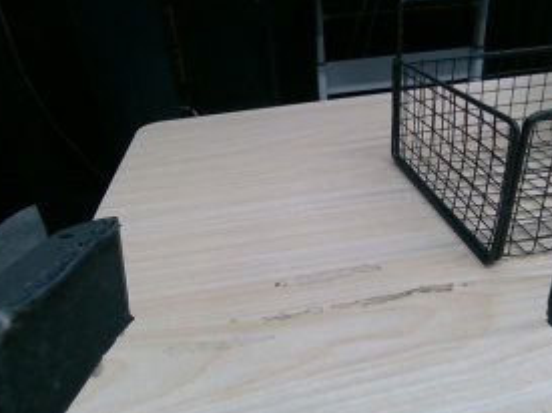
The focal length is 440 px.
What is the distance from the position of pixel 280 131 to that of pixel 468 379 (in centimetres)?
31.0

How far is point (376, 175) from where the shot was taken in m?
0.33

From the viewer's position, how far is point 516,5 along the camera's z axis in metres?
1.76

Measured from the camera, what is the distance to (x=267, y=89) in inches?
74.52

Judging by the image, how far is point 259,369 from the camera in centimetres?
18.5

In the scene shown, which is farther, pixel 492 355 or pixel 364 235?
pixel 364 235

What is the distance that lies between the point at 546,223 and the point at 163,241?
0.23m

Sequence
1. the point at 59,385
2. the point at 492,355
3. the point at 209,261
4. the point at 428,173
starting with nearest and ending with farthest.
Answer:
the point at 59,385
the point at 492,355
the point at 209,261
the point at 428,173

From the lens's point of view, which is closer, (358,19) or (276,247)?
(276,247)

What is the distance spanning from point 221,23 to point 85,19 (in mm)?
580

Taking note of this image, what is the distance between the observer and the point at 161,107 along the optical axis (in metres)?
1.49

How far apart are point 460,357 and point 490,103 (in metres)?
0.35

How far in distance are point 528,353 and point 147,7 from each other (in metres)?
1.44

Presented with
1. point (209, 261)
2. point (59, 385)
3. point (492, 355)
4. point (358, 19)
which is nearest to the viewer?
point (59, 385)

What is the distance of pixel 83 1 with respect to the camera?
1.33 meters

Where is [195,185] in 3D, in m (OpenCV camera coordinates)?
(-0.063, -0.017, 0.349)

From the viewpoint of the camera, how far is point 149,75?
4.724 ft

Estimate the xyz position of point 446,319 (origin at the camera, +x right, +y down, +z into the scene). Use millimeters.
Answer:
(78, 52, 195)

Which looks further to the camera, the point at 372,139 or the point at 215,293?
the point at 372,139

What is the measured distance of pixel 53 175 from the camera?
1.43 metres

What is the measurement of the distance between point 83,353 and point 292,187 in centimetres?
26.1

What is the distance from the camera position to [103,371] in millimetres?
194

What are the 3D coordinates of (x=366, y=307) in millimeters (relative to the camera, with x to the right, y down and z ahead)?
(44, 49, 208)
